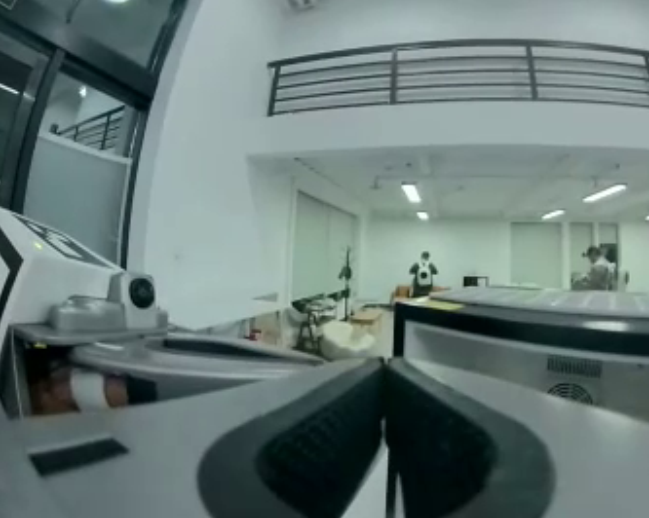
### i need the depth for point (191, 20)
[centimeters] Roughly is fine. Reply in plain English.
Measured from the camera, point (191, 20) is 226 cm away.

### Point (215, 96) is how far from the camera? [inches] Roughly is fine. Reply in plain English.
The camera sees point (215, 96) at a depth of 108 in.

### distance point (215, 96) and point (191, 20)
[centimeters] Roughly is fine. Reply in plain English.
The estimated distance from point (191, 20) to point (215, 96) is 79 cm.

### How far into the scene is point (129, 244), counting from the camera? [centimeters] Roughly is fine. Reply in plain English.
Point (129, 244) has a depth from the camera of 239 cm.

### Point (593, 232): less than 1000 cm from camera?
Yes

